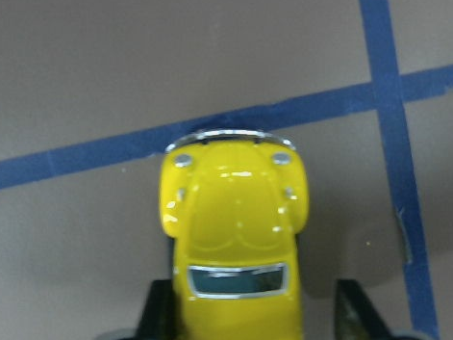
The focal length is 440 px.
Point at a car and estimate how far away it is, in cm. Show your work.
Position in the image: (233, 184)
Edges: (173, 250), (296, 250)
Apparent size = 296 - 173 = 123 px
True size ≈ 3.9 cm
Depth = focal length * true size / apparent size = 440 * 3.9 / 123 = 14.0 cm
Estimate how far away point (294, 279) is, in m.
0.137
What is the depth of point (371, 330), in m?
0.120
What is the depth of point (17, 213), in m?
0.168
